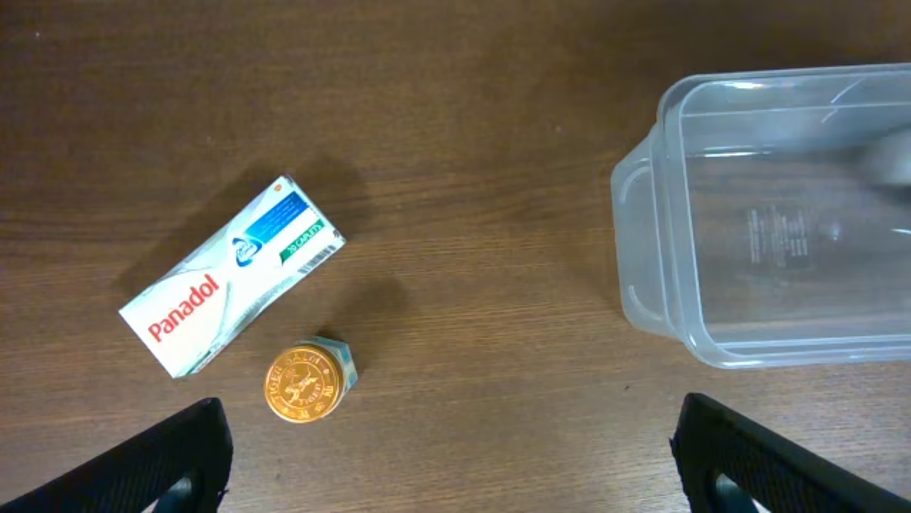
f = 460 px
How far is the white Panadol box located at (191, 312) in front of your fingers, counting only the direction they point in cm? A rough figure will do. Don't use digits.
Fourteen centimetres
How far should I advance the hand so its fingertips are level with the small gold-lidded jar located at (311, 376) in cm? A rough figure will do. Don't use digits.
Eleven centimetres
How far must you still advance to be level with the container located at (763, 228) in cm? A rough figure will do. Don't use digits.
Twenty-one centimetres
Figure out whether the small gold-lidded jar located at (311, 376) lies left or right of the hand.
Left
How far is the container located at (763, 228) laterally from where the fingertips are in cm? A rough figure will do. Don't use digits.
Right: twenty centimetres
